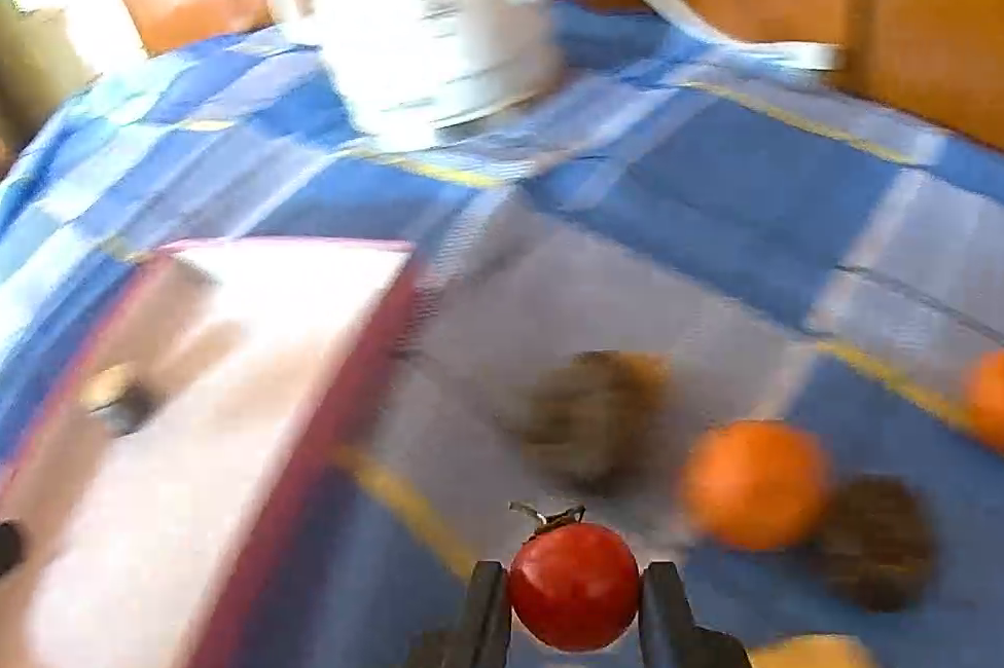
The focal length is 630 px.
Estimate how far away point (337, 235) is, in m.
0.336
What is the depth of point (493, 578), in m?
0.112
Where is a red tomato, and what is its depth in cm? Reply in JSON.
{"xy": [574, 586], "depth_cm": 11.1}
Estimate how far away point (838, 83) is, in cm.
37.4
